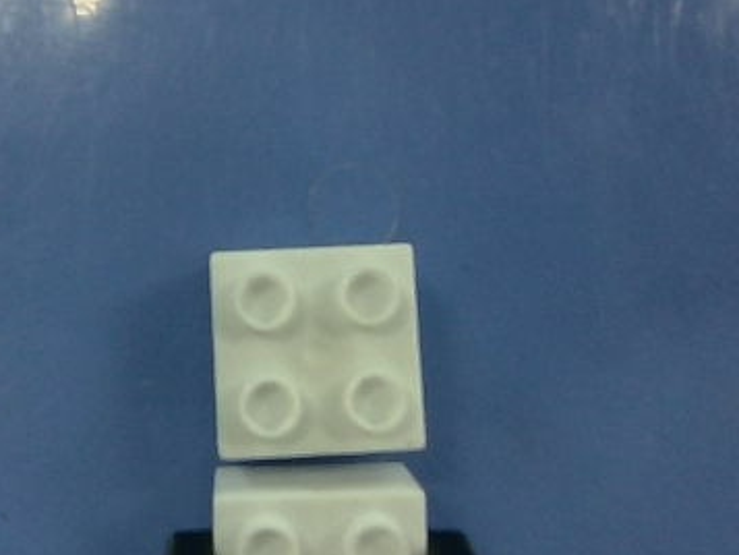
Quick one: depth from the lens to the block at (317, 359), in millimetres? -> approximately 146 mm
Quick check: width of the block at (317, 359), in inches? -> approximately 1.2 in
